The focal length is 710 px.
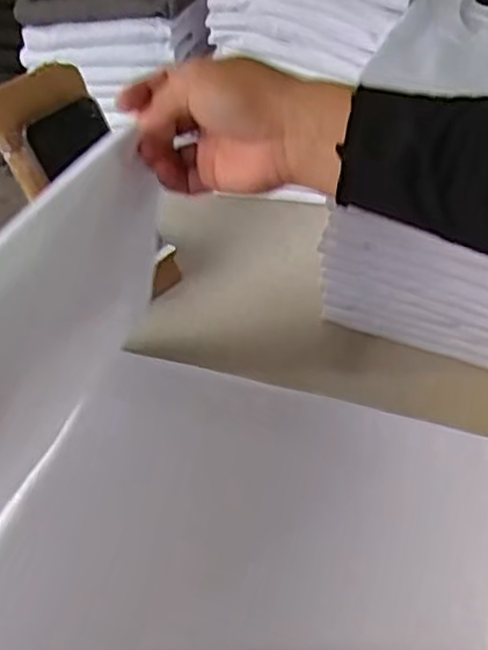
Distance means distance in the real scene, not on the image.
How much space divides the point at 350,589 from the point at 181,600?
140 mm

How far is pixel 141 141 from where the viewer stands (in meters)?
0.464

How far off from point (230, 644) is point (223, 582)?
53 millimetres

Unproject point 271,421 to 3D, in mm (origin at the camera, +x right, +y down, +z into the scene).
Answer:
(26, 90, 656)

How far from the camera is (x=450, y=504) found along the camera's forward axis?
587 millimetres

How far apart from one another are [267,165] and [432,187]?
0.104m

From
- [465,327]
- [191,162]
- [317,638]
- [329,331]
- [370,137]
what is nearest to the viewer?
[370,137]

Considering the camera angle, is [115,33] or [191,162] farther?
[115,33]

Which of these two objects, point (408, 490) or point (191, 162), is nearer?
point (191, 162)

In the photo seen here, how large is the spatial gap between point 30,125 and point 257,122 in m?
0.331

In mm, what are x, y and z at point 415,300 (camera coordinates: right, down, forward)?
(158, -22, 650)

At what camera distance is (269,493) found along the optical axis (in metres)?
0.626

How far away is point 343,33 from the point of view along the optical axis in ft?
2.249

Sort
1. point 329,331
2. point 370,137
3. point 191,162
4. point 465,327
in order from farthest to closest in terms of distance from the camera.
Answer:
point 329,331, point 465,327, point 191,162, point 370,137

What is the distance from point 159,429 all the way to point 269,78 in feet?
1.170

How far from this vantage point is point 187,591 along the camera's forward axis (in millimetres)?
585

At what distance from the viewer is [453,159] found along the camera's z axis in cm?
37.2

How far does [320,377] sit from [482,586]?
0.246 m

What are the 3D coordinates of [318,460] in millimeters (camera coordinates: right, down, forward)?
(67, 122, 630)

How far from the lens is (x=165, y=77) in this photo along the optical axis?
1.520 feet

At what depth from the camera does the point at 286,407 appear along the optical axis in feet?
2.159

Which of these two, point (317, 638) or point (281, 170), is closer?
point (281, 170)

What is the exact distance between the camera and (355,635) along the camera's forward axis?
0.548 meters
